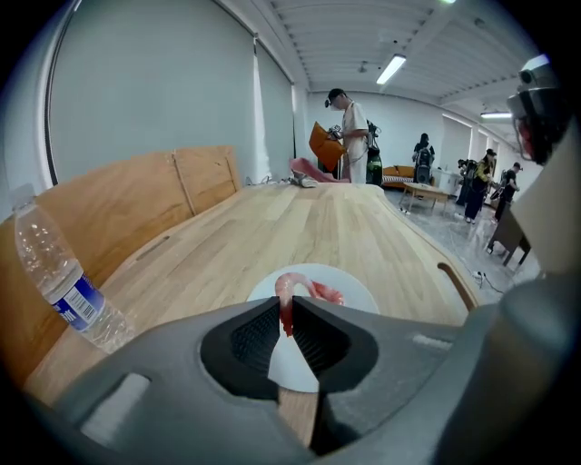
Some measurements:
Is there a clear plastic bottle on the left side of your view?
Yes, there is.
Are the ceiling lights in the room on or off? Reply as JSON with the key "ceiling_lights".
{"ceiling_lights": "on"}
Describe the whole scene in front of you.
A dark gripper reaches over a light wooden table, with a curled pink item between its jaws and a round white plate just beyond. A clear plastic bottle with a blue and white label is on the left. Several people stand in the bright room behind, which has white walls and ceiling lights.
How far is the plate @ x=355, y=289 from where the picture was taken?
159 mm
